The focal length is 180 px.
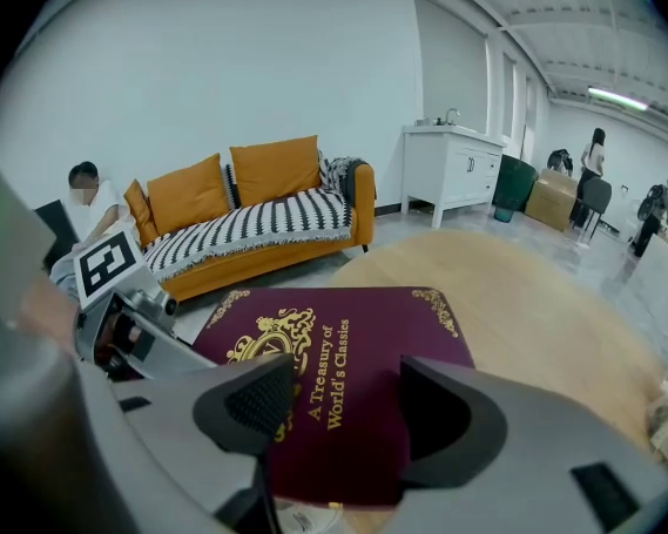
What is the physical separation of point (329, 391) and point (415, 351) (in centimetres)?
5.9

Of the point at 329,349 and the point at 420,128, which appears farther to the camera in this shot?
the point at 420,128

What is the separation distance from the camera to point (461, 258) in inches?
10.14

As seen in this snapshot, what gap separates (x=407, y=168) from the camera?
4.604ft

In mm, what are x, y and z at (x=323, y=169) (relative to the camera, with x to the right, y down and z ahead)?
(-69, -589, 995)

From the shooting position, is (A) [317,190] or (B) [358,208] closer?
(B) [358,208]

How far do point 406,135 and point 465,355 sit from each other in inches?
69.09

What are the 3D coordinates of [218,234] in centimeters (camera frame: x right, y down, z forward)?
(-50.6, -14.5, 70.5)

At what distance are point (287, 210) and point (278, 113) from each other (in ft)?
2.525

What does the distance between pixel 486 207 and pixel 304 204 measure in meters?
2.115

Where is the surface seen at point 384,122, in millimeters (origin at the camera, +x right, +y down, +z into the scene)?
(395, -1192, 1185)

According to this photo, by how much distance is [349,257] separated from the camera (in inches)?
43.38

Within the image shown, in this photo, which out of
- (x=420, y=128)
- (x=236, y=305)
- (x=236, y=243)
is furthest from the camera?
(x=420, y=128)

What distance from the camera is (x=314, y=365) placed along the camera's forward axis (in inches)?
4.03

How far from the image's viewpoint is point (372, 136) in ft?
4.031

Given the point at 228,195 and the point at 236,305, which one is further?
the point at 228,195

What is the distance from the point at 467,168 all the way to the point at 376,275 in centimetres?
158.7

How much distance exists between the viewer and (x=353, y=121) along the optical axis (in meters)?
1.122

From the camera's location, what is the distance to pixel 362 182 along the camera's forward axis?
73.0cm

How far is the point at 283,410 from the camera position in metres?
0.078

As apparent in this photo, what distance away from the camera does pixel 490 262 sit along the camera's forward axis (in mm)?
241

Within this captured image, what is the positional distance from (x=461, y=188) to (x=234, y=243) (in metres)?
1.680

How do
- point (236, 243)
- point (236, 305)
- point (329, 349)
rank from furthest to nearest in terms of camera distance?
point (236, 243)
point (236, 305)
point (329, 349)
